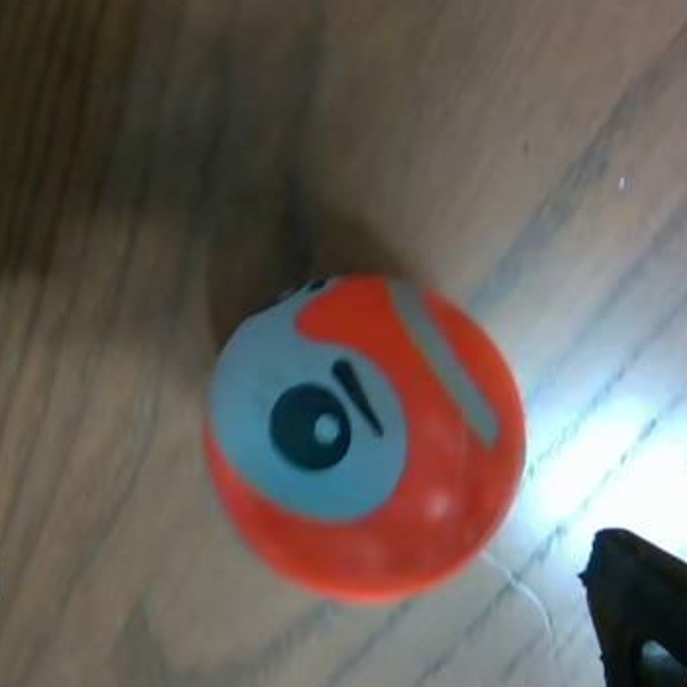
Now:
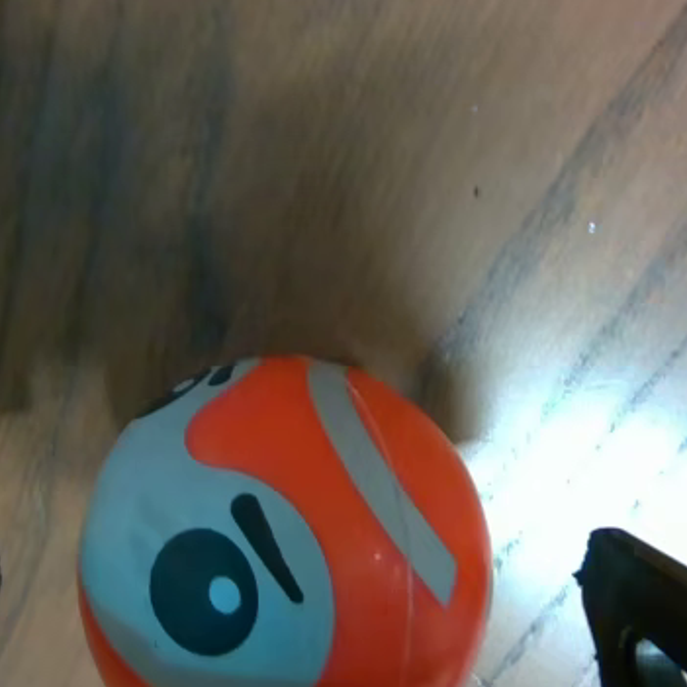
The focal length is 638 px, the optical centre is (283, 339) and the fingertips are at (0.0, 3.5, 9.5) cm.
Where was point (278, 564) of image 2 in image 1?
[366, 408]
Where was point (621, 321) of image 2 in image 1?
[646, 263]
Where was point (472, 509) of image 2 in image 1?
[512, 392]
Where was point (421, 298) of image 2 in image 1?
[475, 237]
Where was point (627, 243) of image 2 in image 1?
[652, 196]
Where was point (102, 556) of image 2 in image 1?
[227, 412]
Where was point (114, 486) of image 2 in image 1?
[236, 360]
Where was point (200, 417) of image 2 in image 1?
[305, 310]
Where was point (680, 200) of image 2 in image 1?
out of view
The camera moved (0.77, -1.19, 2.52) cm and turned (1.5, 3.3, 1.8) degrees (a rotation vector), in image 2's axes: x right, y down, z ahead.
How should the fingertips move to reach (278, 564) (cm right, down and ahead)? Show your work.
In image 1: (366, 408)
Lens distortion: small
With the camera's turn undone = (366, 408) rotated by (-1.5, -3.3, -1.8) degrees = (331, 422)
Parallax in y = 422 − 564 = -142 px
Pixels from centre = 422 − 339 = 83 px
Depth = (focal length × move down − pixels from centre × move ahead) / parallax = (638 × (-1.19) − 83 × 2.52) / (-142) = (-759.22 − 209.16) / (-142) = -968.38 / (-142) = 6.8 cm
Right of the camera = (x − centre x) × depth / focal length = (278 − 283) × 6.8 / 638 = -0.1 cm
Down from the camera = (y − centre y) × depth / focal length = (564 − 339) × 6.8 / 638 = 2.4 cm
From the fingertips = (right, down, depth) − fingertips = (-0.1, 2.4, 6.8) − (0.0, 3.5, 9.5) = (-0.1, -1.1, -2.7) cm
Between the fingers? no
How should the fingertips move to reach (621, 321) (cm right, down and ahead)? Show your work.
In image 1: (646, 263)
Lens distortion: small
With the camera's turn undone = (646, 263) rotated by (-1.5, -3.3, -1.8) degrees = (596, 272)
Parallax in y = 272 − 321 = -49 px
Pixels from centre = 272 − 339 = -67 px
Depth = (focal length × move down − pixels from centre × move ahead) / parallax = (638 × (-1.19) − (-67) × 2.52) / (-49) = (-759.22 − (-168.84)) / (-49) = -590.38 / (-49) = 12.0 cm
Right of the camera = (x − centre x) × depth / focal length = (621 − 283) × 12.0 / 638 = 6.4 cm
Down from the camera = (y − centre y) × depth / focal length = (321 − 339) × 12.0 / 638 = -0.3 cm
From the fingertips = (right, down, depth) − fingertips = (6.4, -0.3, 12.0) − (0.0, 3.5, 9.5) = (6.4, -3.8, 2.5) cm
Between the fingers? no
